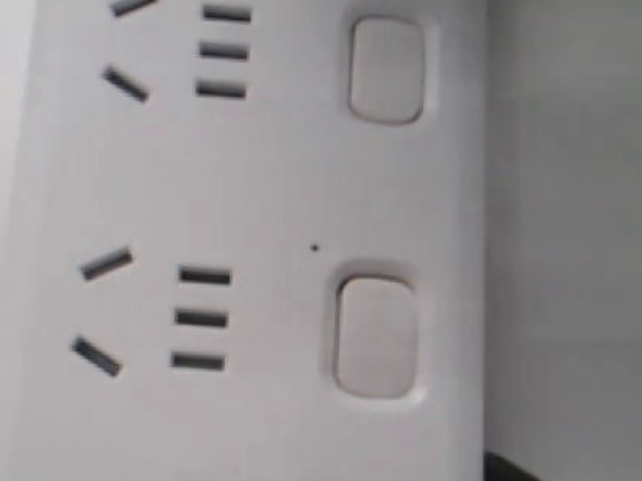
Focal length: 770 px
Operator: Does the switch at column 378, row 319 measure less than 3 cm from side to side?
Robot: yes
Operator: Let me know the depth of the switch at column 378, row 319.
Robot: 11.0 cm
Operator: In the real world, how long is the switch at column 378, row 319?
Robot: 1.7 cm
